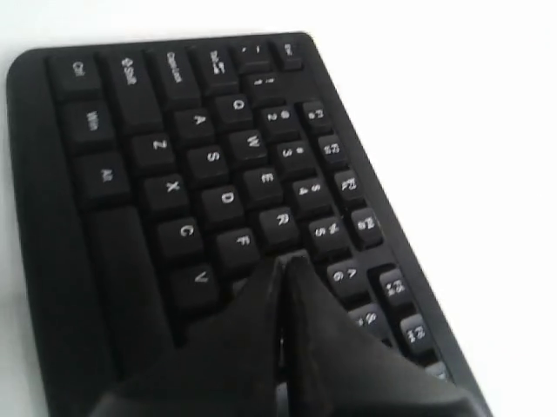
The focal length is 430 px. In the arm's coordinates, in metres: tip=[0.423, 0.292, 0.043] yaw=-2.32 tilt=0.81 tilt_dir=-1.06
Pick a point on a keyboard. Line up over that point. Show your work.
Keyboard: at (177, 162)
Spot straight below the gripper: (248, 324)
Offset right in the image ≈ -0.031 m
Offset up in the image ≈ 0.061 m
Image right, in the arm's axes = (cos(yaw), sin(yaw)) = (cos(-2.32), sin(-2.32)) = (-0.681, -0.732)
Image up, in the arm's axes = (-sin(yaw), cos(yaw)) = (0.732, -0.681)
Move = offset right * image right + offset up * image up = -0.031 * (-0.681, -0.732) + 0.061 * (0.732, -0.681) = (0.066, -0.019) m
Goal = tip + move = (0.423, 0.292) + (0.066, -0.019) = (0.489, 0.273) m
Length of the move = sqrt(0.066^2 + (-0.019)^2) = 0.069 m
Lined up already (within 0.02 m)? 0.069 >= 0.02, so no
